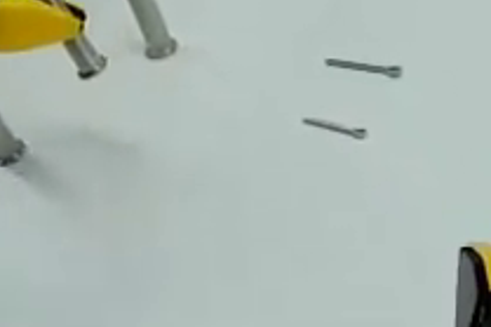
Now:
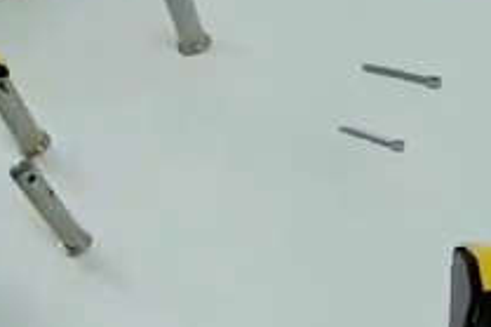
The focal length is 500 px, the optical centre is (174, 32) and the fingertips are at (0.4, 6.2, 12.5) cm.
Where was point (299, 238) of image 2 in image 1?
[268, 229]
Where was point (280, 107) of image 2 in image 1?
[246, 104]
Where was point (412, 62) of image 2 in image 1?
[374, 54]
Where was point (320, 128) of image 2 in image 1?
[285, 123]
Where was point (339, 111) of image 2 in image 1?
[302, 105]
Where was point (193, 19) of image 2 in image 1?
[160, 25]
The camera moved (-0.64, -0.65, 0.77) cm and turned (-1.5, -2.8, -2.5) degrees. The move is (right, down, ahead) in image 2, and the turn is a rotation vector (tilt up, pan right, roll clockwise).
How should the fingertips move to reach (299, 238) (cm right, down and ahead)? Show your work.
Match in image 1: (268, 229)
Lens distortion: too large to triangulate
Depth ≈ 21.5 cm
Right of the camera ≈ 5.9 cm
Down from the camera ≈ 9.7 cm
From the fingertips = (right, down, depth) - fingertips = (5.9, 9.7, 21.5) - (0.4, 6.2, 12.5) = (5.5, 3.5, 9.0) cm
Between the fingers? no
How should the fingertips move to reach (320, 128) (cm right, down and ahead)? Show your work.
Match in image 1: (285, 123)
Lens distortion: too large to triangulate
Depth ≈ 27.3 cm
Right of the camera ≈ 8.3 cm
Down from the camera ≈ 5.5 cm
From the fingertips = (right, down, depth) - fingertips = (8.3, 5.5, 27.3) - (0.4, 6.2, 12.5) = (7.9, -0.7, 14.8) cm
Between the fingers? no
